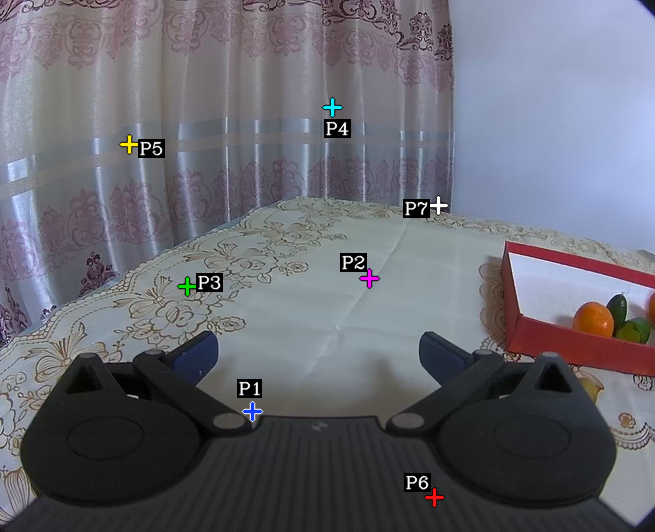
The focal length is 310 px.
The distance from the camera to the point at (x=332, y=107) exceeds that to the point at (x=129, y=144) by 13.4 inches.
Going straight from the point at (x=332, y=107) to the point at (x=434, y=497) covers 36.4 inches.
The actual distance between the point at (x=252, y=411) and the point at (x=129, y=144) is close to 22.0 inches.
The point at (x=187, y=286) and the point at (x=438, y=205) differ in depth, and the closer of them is the point at (x=187, y=286).
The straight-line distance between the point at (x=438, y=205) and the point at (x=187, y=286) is 47.3 inches.
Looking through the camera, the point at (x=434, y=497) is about 1.5 inches away.
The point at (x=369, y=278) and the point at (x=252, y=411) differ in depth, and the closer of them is the point at (x=252, y=411).
